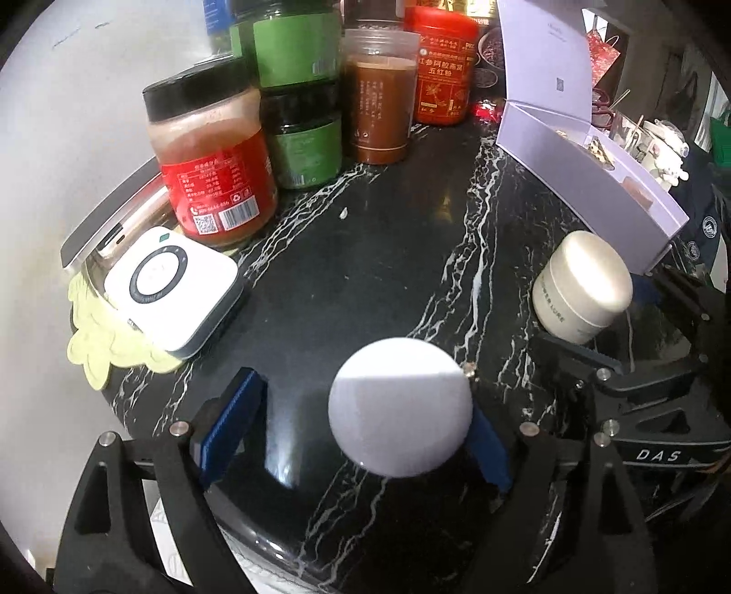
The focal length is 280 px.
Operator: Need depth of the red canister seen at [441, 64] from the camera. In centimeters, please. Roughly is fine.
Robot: The depth is 22 centimeters.
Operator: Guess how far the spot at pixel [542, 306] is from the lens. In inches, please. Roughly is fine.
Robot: 5 inches from the camera.
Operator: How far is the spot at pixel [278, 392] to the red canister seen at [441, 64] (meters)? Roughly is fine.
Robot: Approximately 0.34 meters.
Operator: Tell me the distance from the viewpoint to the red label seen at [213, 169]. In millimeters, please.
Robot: I'd estimate 121 millimeters.
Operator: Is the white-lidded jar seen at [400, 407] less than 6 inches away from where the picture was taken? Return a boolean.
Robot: true
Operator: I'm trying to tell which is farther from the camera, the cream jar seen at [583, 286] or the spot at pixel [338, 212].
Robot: The spot at pixel [338, 212] is the more distant one.
